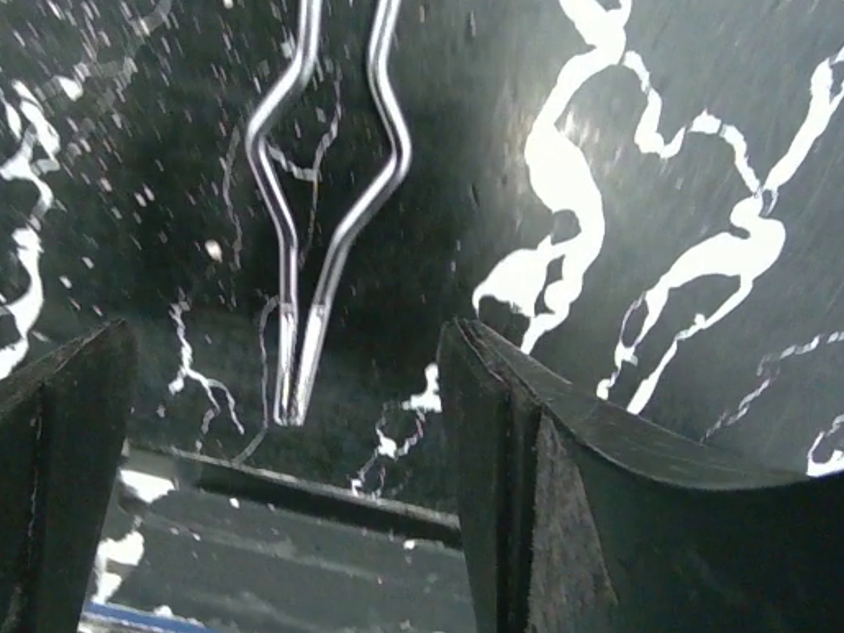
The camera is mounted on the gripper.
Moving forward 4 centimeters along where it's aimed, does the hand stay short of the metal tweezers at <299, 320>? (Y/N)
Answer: N
